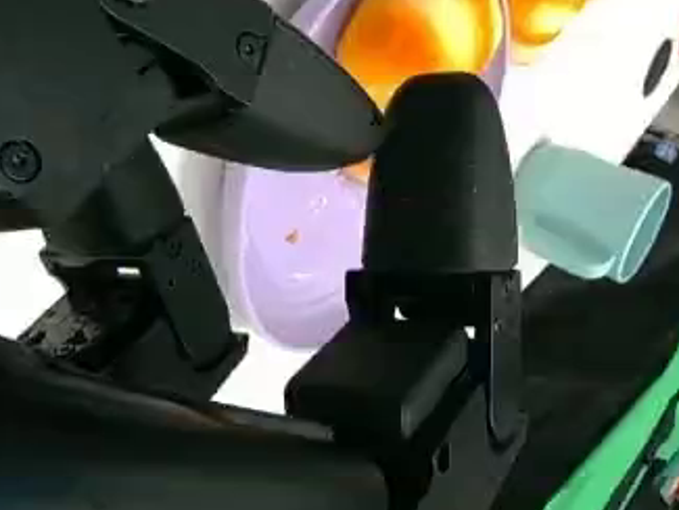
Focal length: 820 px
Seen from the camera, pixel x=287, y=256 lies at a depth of 0.36 m.
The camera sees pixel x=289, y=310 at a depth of 0.37 m.
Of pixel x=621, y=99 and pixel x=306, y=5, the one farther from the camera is pixel x=621, y=99.
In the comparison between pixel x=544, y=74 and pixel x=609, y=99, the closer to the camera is pixel x=544, y=74.
